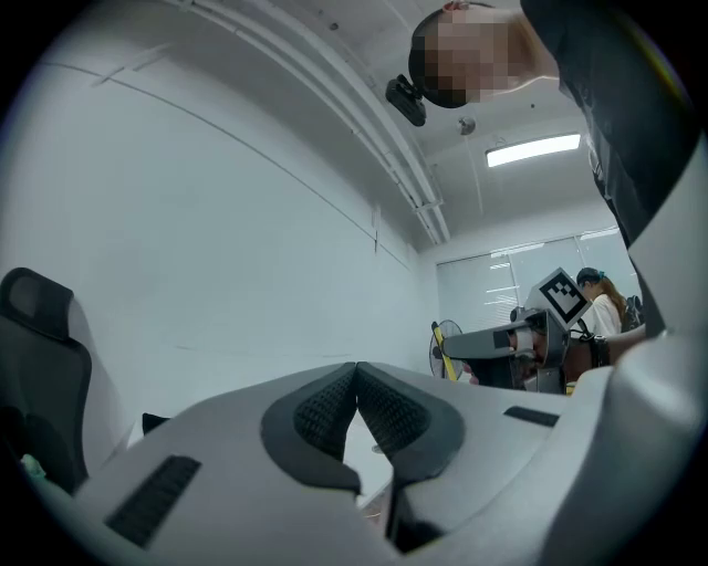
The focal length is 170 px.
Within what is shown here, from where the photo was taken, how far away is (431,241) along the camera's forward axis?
8.288 feet

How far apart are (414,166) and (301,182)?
42.95 inches

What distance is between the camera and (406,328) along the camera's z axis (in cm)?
189.7

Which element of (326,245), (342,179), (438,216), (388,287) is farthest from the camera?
(438,216)

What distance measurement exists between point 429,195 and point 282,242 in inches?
66.01

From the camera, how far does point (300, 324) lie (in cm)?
87.6

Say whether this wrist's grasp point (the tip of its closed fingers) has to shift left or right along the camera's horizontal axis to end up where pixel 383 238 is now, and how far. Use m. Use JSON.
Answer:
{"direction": "right", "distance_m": 0.317}

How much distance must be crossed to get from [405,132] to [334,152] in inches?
33.30

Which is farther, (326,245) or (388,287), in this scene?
(388,287)

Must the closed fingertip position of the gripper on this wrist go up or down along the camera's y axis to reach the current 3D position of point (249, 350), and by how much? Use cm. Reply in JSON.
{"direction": "down", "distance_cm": 25.1}

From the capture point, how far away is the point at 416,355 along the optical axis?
2025mm

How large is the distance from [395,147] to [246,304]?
5.583 feet

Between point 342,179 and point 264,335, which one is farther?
point 342,179

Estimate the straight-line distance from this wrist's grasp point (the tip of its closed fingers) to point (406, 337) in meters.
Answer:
1.956

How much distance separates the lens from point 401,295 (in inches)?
75.99

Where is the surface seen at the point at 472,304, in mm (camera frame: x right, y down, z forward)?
(1665, 307, 2052)

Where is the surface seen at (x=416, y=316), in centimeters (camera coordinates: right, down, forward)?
(86.0, 47.2, 220.9)

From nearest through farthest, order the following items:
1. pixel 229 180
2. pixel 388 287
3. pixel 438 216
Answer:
1. pixel 229 180
2. pixel 388 287
3. pixel 438 216

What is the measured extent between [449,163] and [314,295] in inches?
106.78

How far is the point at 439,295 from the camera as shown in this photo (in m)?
2.373

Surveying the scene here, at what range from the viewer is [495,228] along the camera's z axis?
6.765 ft

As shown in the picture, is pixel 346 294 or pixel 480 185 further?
pixel 480 185

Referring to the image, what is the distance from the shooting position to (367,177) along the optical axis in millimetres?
1848

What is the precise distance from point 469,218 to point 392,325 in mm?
2248

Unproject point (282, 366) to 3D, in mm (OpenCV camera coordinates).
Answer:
(-357, 418, 744)

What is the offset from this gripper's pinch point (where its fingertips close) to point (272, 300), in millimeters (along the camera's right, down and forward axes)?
(-414, 33, 668)

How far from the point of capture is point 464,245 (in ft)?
7.594
